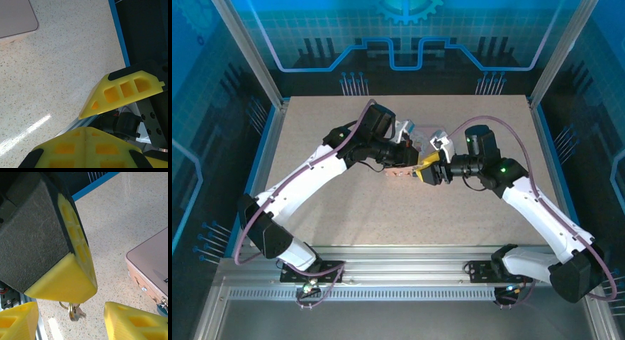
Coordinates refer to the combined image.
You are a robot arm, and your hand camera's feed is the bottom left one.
You point straight at the silvery key near (x=74, y=310) after moving 0.2 centimetres to the right and 0.3 centimetres down.
The left/right gap between the gripper fingers and the small metallic padlock near (x=165, y=306) measures 17.6 centimetres to the right.
The gripper's remaining advance to be level with the pink box near (x=161, y=264) is 16.4 centimetres.
The lateral move that lines the hand up with the pink box near (x=161, y=264) is 17.8 centimetres to the right.
In the pointing direction, the distance still to close between the jaws and the small metallic padlock near (x=165, y=306) is 11.6 centimetres.
